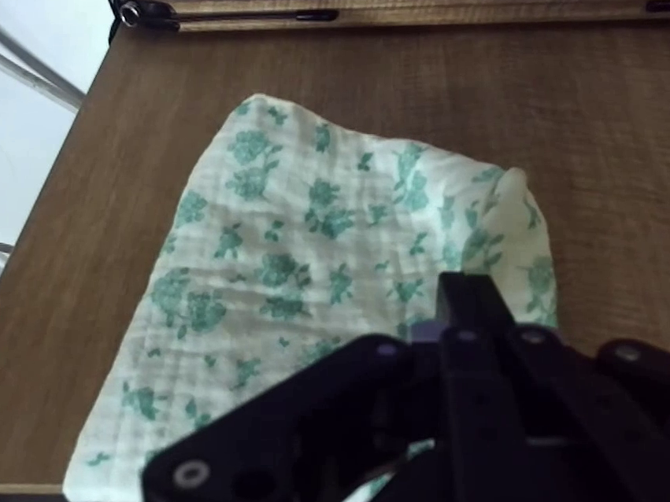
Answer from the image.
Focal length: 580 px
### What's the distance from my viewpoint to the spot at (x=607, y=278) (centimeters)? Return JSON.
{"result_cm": 20.2}

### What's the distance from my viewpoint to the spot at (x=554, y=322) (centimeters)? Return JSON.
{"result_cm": 16.9}

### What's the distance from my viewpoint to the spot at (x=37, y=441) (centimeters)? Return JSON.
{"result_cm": 18.7}

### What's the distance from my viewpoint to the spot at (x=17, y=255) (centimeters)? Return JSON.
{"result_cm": 23.3}

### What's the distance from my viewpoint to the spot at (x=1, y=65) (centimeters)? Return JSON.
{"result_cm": 35.7}

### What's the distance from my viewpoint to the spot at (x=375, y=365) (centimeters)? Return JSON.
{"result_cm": 11.4}

